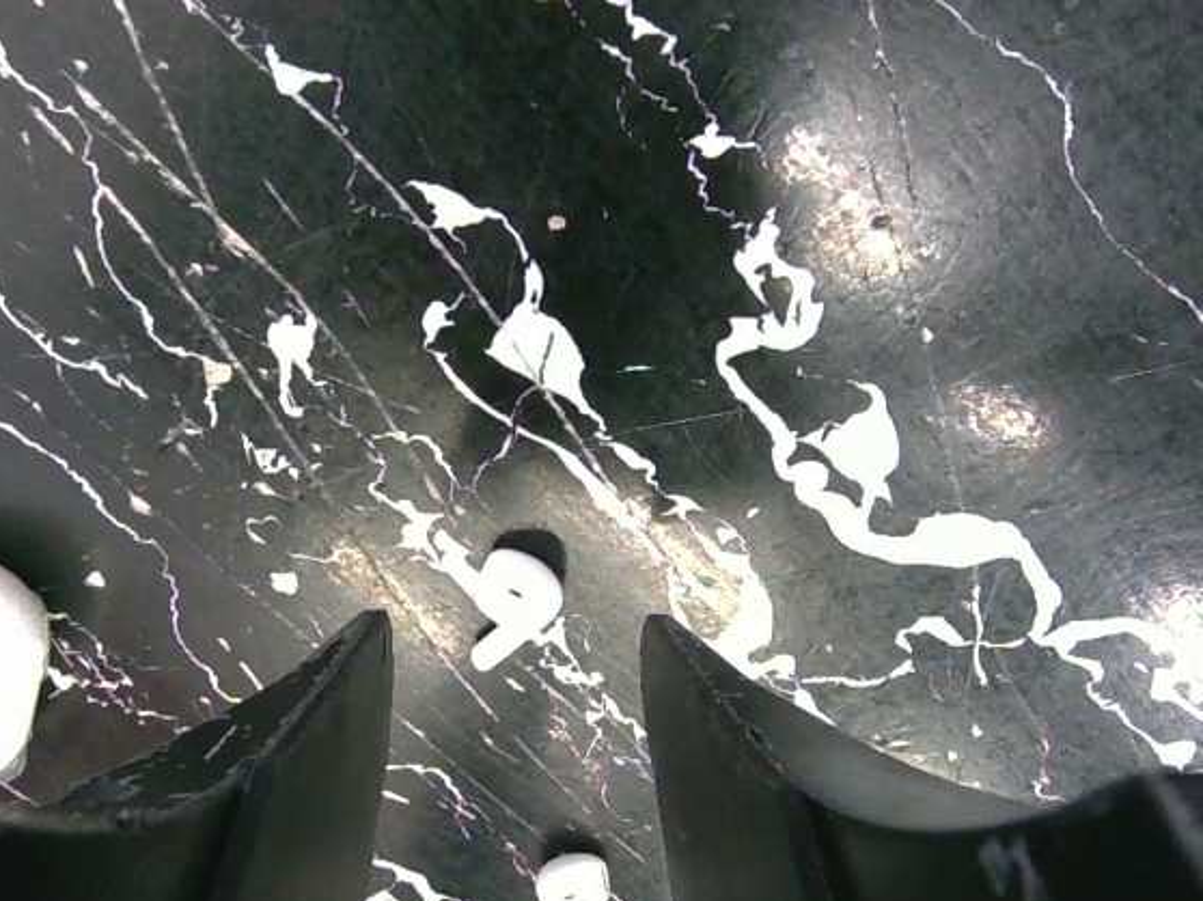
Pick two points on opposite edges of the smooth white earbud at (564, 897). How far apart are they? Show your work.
Real size: about 1.8 cm
Edges: (537, 897), (609, 897)
Size in the image = 609 - 537 = 72 px
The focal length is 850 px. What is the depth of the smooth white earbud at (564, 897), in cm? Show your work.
Depth = focal length * real size / size in the image = 850 * 1.8 / 72 = 21.2 cm
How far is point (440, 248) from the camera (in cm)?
15.1
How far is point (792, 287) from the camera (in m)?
0.144
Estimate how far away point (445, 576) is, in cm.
18.3
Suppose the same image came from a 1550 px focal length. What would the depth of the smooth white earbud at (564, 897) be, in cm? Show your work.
Depth = focal length * real size / size in the image = 1550 * 1.8 / 72 = 38.8 cm
